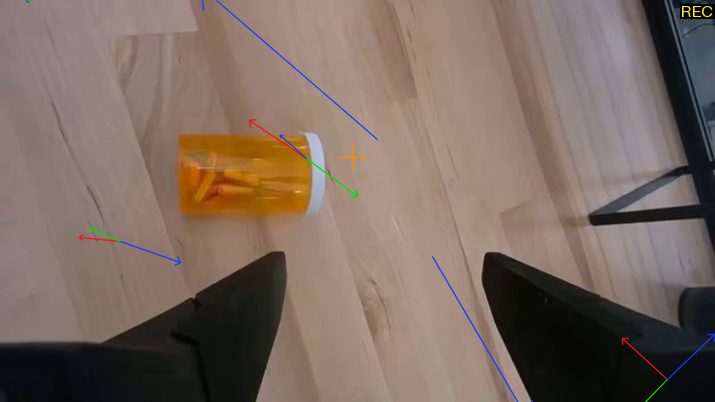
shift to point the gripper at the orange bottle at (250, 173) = 6 cm to the left / 1 cm up
